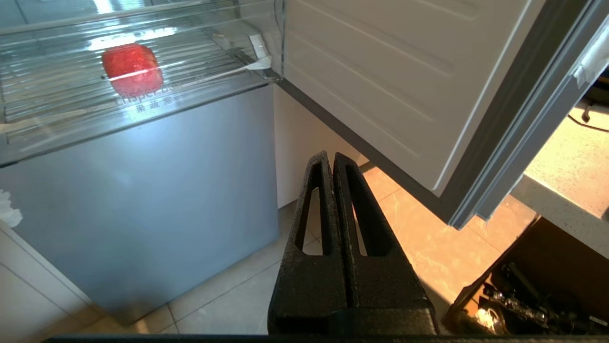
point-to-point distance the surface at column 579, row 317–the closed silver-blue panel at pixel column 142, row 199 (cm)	138
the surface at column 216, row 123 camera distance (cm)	76
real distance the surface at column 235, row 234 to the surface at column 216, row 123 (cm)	46
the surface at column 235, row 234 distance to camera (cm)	108
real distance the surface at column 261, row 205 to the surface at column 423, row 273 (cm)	70
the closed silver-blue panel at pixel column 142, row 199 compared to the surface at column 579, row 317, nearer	closed silver-blue panel at pixel column 142, row 199
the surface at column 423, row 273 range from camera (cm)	122
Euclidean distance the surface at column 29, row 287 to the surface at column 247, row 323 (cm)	63
